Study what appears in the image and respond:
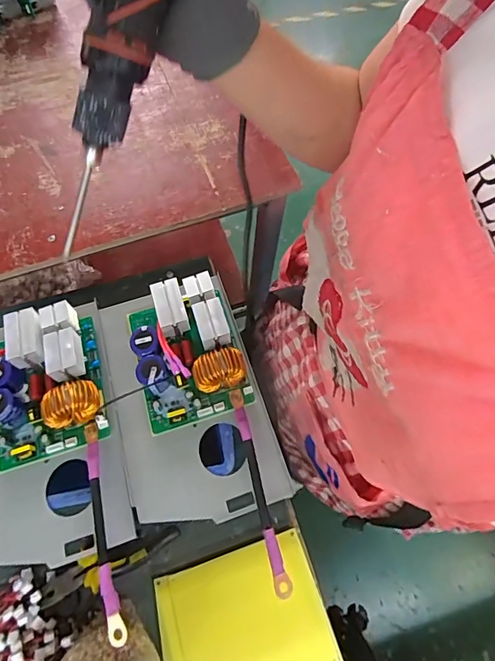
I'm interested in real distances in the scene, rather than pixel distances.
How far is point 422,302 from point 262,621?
449mm

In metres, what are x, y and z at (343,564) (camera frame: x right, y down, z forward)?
(0.237, 0.558, 1.290)

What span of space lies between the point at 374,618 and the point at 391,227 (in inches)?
48.13

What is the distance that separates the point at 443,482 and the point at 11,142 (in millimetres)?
790

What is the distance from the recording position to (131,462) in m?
0.520

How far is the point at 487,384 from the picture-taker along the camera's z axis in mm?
204

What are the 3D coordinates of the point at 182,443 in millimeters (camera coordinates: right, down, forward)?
(-75, 116, 534)

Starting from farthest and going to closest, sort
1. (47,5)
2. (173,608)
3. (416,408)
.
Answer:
(47,5), (173,608), (416,408)

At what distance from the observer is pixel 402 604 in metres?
1.240

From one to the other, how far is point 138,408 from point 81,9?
92.2 centimetres

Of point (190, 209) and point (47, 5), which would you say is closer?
point (190, 209)

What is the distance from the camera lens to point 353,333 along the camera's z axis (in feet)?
0.934

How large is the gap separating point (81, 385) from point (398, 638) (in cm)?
108.0

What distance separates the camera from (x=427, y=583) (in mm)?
1276

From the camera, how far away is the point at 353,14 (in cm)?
211.3

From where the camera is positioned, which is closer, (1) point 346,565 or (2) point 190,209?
(2) point 190,209

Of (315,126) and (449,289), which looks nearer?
(449,289)

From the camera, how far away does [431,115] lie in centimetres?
21.5

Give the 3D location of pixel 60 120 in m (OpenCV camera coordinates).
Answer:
(-0.339, -0.383, 0.724)

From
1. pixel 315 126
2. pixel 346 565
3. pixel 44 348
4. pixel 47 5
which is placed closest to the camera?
pixel 315 126

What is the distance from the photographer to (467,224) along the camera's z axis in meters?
0.205

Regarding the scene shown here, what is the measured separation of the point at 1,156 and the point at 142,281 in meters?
0.331

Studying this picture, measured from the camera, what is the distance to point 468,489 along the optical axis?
22.7cm
